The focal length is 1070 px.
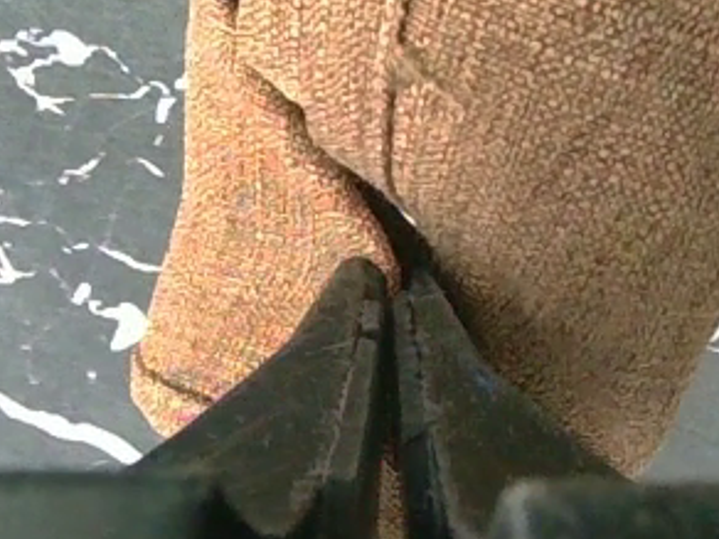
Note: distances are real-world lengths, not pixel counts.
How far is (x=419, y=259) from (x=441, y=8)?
36 mm

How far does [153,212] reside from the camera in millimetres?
187

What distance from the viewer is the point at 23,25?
0.176 meters

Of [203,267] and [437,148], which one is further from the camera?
[203,267]

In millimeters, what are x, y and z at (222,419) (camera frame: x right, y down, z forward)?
(-11, 12, 92)

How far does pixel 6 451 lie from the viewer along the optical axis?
249 mm

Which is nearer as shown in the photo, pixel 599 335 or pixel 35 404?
pixel 599 335

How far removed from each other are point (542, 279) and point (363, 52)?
3.3cm

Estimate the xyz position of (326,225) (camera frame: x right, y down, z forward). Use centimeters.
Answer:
(-0.4, -0.5, 12.7)

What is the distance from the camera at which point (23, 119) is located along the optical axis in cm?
18.8

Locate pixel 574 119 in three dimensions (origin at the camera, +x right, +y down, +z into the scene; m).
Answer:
(0.021, -0.015, 0.104)

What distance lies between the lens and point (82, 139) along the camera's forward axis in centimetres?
18.4

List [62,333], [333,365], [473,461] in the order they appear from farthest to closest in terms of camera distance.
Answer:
[62,333] > [333,365] > [473,461]

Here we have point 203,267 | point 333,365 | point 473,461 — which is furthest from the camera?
point 203,267

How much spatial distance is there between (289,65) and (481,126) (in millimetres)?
21

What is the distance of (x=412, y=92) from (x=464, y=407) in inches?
1.26

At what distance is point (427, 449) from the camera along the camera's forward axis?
85 mm

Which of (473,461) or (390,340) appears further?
(390,340)

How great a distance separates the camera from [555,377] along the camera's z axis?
5.00 inches

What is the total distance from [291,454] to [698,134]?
0.053 meters

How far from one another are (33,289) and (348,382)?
129mm

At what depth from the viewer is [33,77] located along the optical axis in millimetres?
181

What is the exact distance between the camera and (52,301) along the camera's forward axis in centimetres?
21.2
